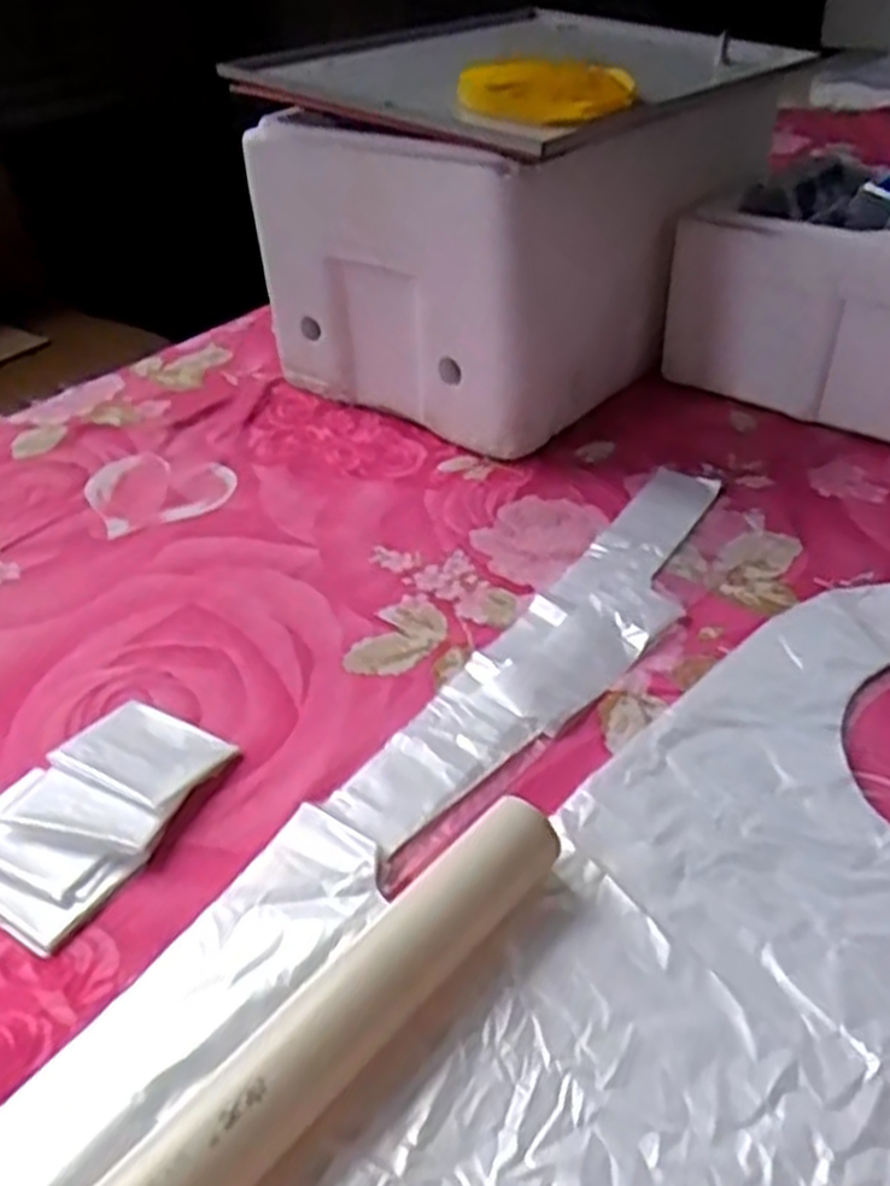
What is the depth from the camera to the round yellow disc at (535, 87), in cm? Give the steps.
Edges: (457, 86), (635, 99)
True span across the view ≈ 13.6 cm
Apparent span = √((635 − 457)² + (99 − 86)²) = 178 px
Focal length ≈ 930 px
Depth = focal length × true span ÷ apparent span = 930 × 13.6 ÷ 178 = 71.1 cm
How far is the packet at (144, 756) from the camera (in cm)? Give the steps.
Edges: (48, 761), (240, 752)
True span across the view ≈ 10.7 cm
Apparent span = √((240 − 48)² + (761 − 752)²) = 192 px
Depth = focal length × true span ÷ apparent span = 930 × 10.7 ÷ 192 = 51.8 cm
